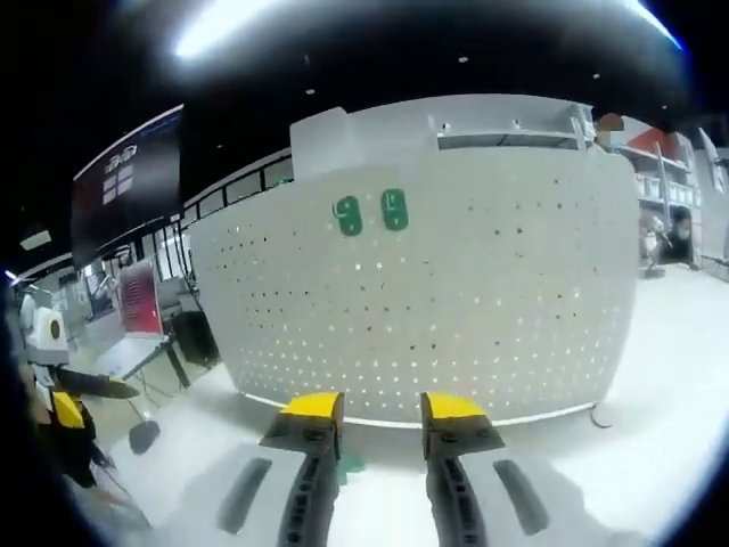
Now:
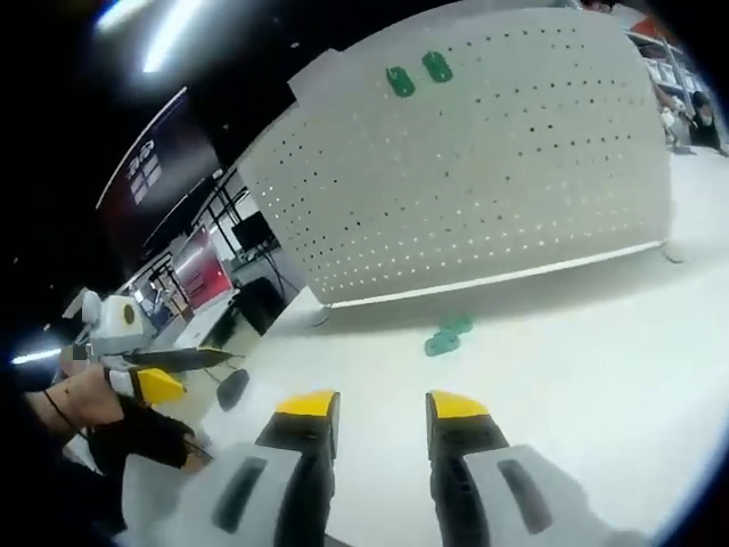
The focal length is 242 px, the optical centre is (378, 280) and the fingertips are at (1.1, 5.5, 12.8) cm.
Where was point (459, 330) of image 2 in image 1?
[349, 469]
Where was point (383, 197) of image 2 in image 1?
[313, 317]
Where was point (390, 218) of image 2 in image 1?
[317, 335]
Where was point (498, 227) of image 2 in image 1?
[429, 372]
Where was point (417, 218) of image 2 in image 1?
[346, 344]
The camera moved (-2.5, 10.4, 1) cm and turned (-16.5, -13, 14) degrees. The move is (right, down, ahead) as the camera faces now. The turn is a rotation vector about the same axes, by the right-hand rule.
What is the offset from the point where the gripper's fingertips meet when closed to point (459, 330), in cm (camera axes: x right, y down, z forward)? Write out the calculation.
Match in image 1: (349, 469)
Lens distortion: too large to triangulate
Depth ≈ 29.7 cm
Right of the camera ≈ 10.5 cm
Down from the camera ≈ 6.6 cm
Offset = (right, down, depth) − fingertips = (10.5, 6.6, 29.7) − (1.1, 5.5, 12.8) = (9.4, 1.1, 16.9) cm
Between the fingers? no
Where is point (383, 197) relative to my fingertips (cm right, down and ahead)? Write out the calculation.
Match in image 1: (313, 317)
Lens distortion: too large to triangulate
Depth ≈ 33.2 cm
Right of the camera ≈ 0.7 cm
Down from the camera ≈ -11.8 cm
Offset = (right, down, depth) − fingertips = (0.7, -11.8, 33.2) − (1.1, 5.5, 12.8) = (-0.4, -17.3, 20.4) cm
Between the fingers? no
